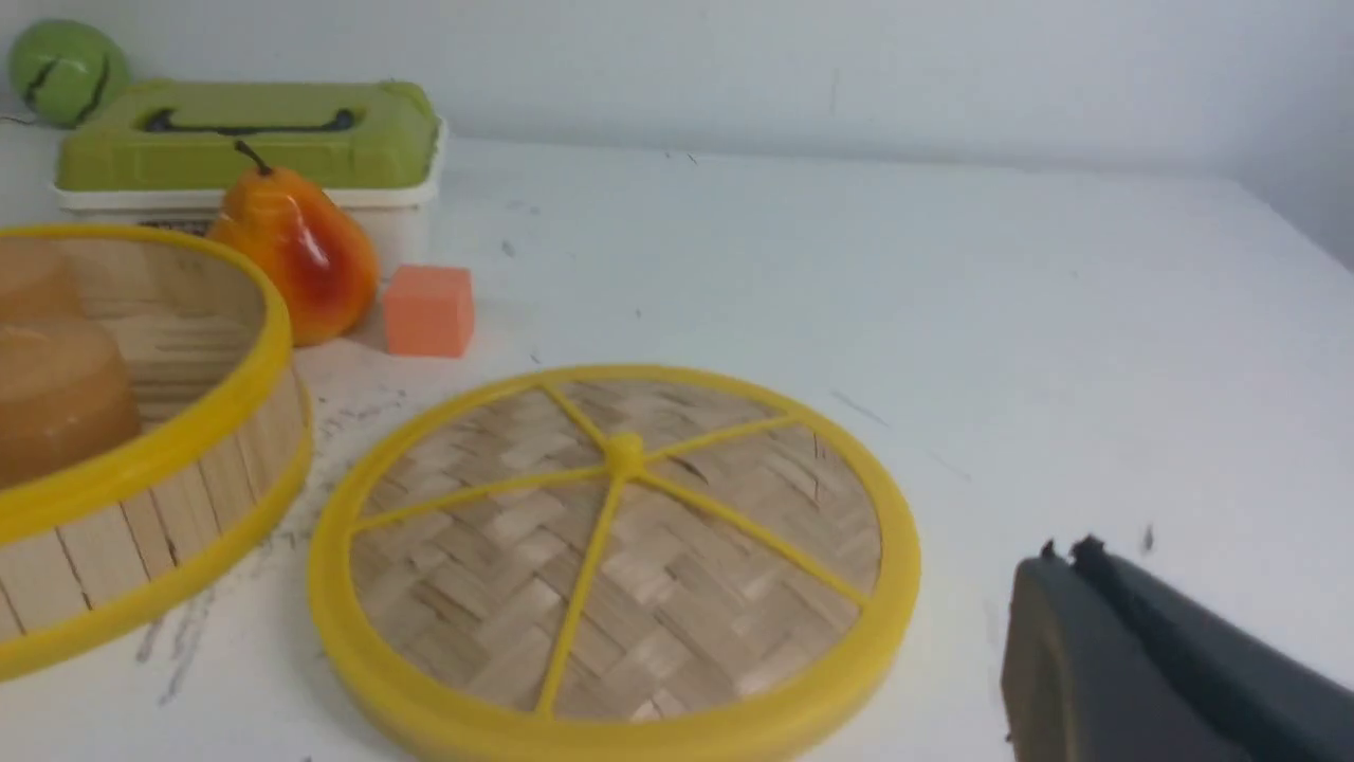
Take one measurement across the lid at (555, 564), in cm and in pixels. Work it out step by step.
Real span ≈ 21.4 cm
Edges: (311, 564), (918, 564)
Span in pixels = 918 − 311 = 607 px
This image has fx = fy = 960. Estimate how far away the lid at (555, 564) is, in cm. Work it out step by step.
Distance from the camera = focal length × real span ÷ span in pixels = 960 × 21.4 ÷ 607 = 33.8 cm
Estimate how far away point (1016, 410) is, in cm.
46.7
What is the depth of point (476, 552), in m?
0.327
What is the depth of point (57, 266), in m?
0.415
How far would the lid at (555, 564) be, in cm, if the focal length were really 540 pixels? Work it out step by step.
Distance from the camera = focal length × real span ÷ span in pixels = 540 × 21.4 ÷ 607 = 19.0 cm
